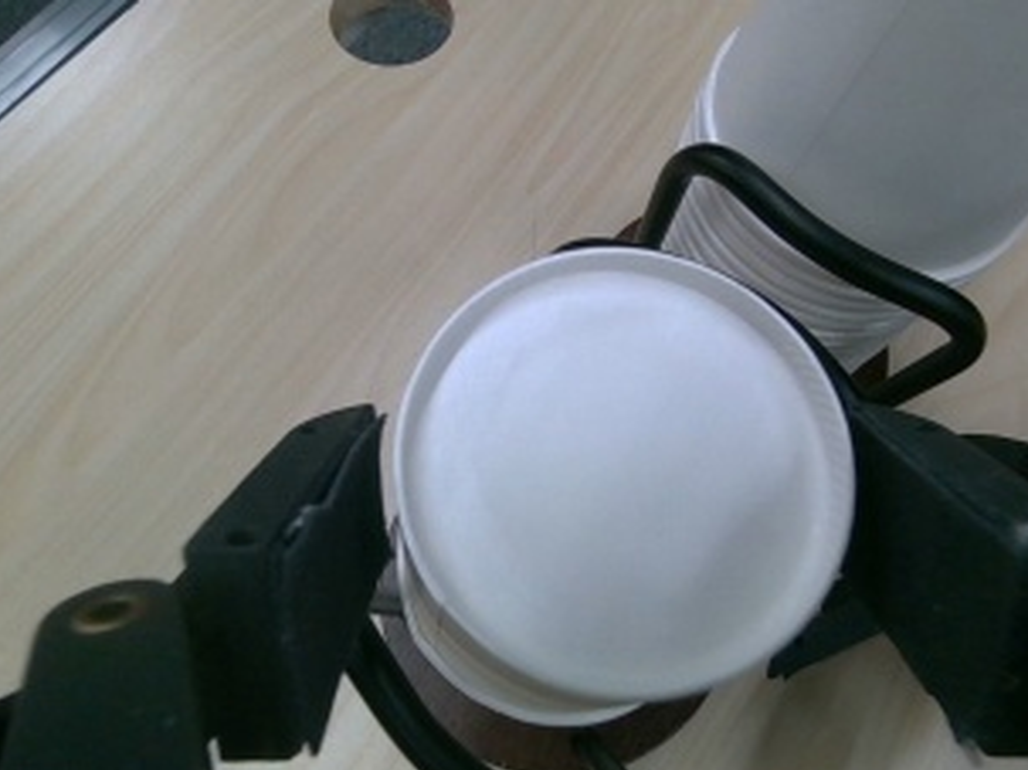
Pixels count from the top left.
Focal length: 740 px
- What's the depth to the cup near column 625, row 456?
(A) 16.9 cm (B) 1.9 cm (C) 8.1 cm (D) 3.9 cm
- (C) 8.1 cm
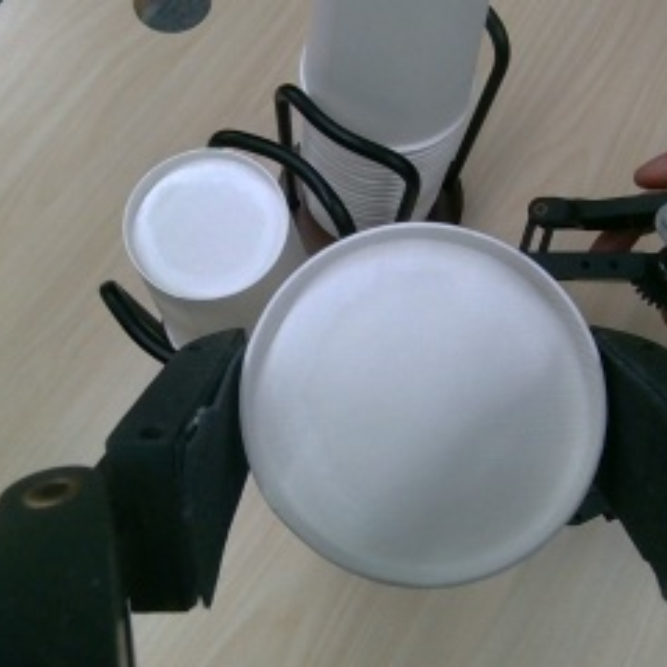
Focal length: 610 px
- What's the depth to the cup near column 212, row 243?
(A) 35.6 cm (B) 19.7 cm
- (B) 19.7 cm
